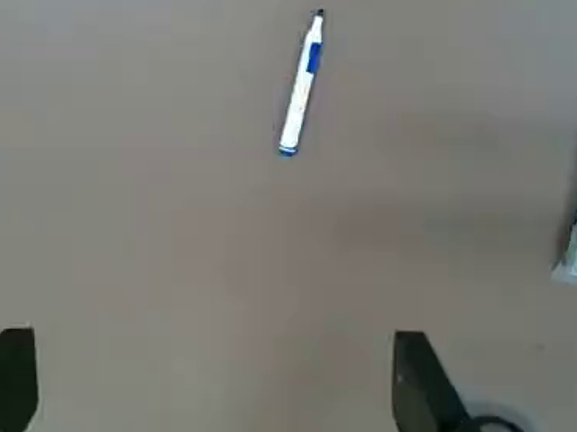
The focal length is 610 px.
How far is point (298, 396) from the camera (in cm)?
61.5
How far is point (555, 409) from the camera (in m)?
0.600
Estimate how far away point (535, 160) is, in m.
0.563
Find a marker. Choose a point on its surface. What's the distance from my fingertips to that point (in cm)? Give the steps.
Where the fingertips would meet: at (218, 340), depth ≈ 15.6 cm
Marker: at (312, 41), depth ≈ 55.3 cm
Ahead = object depth − fingertip depth = 55.3 − 15.6 = 39.7 cm
Right of the fingertips ≈ 6.5 cm
Down from the fingertips ≈ -14.3 cm
Total distance = √(ahead² + right² + down²) = √(39.7² + 6.5² + (-14.3)²) = 42.7 cm
